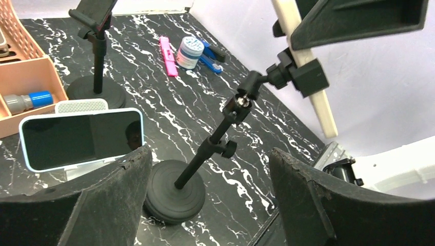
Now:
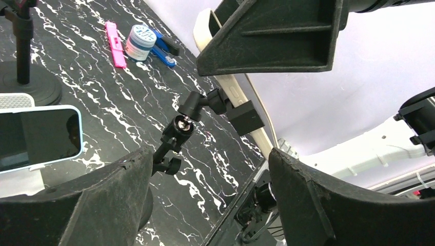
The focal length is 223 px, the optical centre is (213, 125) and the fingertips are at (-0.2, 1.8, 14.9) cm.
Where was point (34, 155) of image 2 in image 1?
[101, 152]
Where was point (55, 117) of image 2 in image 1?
[122, 119]
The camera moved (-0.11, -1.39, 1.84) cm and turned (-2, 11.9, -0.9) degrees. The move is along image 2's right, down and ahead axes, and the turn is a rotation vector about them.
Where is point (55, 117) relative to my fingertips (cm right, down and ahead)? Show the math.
Same point in image 1: (122, 119)
Lens distortion: small
With the camera's turn undone = (122, 119) rotated by (2, -11.9, 0.9) degrees = (62, 108)
Parallax in y = 108 - 117 = -9 px, too small to triangulate
Depth: about 27.7 cm
Right of the camera: about -19.9 cm
Down from the camera: about -1.0 cm
Offset = (right, down, depth) - fingertips = (-19.9, -1.0, 27.7) - (-0.2, 1.8, 14.9) = (-19.7, -2.8, 12.8) cm
Between the fingers? no
